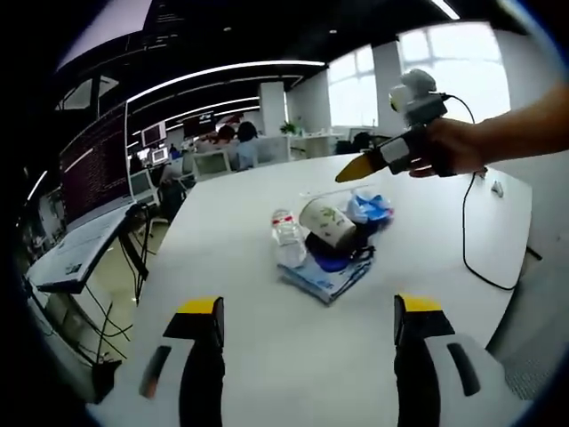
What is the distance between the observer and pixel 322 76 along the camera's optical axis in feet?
12.98

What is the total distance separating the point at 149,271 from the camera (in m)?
0.31

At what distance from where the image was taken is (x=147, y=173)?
1745mm

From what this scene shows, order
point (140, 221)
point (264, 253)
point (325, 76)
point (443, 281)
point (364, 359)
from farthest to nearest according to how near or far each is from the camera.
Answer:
1. point (325, 76)
2. point (140, 221)
3. point (264, 253)
4. point (443, 281)
5. point (364, 359)

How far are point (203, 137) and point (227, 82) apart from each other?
3.56 metres

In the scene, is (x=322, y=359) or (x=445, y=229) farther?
(x=445, y=229)

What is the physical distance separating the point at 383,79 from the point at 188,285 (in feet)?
11.97

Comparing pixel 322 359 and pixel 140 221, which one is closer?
pixel 322 359

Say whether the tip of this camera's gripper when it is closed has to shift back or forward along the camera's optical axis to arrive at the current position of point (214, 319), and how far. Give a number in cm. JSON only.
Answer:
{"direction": "back", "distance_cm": 4.7}

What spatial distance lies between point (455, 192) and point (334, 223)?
599mm

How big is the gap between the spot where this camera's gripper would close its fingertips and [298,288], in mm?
157

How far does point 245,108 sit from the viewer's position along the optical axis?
531.6 centimetres

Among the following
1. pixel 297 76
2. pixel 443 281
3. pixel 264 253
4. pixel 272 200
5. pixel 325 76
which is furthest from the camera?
pixel 297 76

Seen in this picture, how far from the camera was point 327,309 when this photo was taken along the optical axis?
23.3 cm

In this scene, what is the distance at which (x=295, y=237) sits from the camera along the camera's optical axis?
0.31 meters

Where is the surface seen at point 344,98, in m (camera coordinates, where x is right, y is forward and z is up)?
(0.958, 3.600, 2.782)

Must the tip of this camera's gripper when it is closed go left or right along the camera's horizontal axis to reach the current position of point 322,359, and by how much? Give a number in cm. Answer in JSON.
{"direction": "right", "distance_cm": 2.5}

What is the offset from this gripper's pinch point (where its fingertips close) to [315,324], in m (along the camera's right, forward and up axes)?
(0.019, 0.090, -0.083)

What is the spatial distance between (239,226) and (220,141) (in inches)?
72.75

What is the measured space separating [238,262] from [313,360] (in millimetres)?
227

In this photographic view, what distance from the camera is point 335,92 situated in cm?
378.1

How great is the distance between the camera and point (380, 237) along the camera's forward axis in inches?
14.49

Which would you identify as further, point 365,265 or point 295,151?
point 295,151

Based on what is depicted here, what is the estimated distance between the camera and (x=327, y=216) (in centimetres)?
30.9

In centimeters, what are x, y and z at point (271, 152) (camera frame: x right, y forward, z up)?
(-36.0, 207.0, 77.9)

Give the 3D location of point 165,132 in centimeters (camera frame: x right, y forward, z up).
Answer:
(-227.2, 226.1, 145.5)

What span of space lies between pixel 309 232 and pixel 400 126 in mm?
3055
